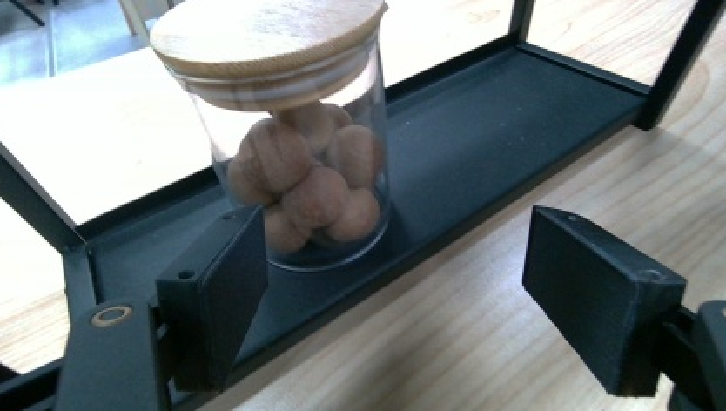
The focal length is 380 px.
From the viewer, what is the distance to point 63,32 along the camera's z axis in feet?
7.552

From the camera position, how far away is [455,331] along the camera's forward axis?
165mm

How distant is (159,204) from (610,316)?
221 mm

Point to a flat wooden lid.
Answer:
(270, 35)

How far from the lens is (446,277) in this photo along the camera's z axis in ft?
0.603

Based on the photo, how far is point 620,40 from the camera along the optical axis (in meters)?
0.331

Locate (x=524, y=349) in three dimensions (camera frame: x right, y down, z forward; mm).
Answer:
(67, 60, 157)

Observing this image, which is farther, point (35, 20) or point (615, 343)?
point (35, 20)

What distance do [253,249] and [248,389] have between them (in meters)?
0.091

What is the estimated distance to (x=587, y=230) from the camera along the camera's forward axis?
9.0 cm

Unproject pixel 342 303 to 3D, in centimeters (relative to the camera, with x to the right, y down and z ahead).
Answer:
(-1.0, 4.5, 17.2)

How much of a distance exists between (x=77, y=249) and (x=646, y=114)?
34.9 cm

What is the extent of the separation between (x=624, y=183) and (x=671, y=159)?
41 millimetres

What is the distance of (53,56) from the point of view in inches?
80.19

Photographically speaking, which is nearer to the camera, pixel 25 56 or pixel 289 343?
pixel 289 343

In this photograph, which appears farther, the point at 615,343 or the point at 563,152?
the point at 563,152

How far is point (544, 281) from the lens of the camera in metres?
0.106

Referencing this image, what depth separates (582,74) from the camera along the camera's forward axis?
0.280 metres
